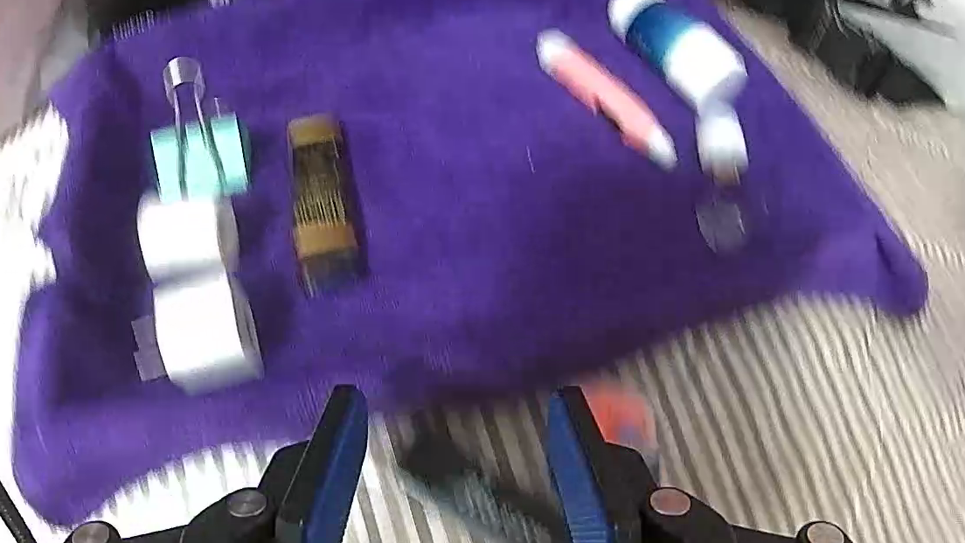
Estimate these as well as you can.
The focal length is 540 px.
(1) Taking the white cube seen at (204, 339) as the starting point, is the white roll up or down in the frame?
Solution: up
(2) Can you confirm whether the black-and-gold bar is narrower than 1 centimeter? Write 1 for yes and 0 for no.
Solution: 0
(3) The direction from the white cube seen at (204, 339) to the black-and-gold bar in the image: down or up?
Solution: up
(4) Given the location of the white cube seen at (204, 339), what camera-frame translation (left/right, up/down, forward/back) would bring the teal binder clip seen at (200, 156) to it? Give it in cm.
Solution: right 3, down 7, back 5
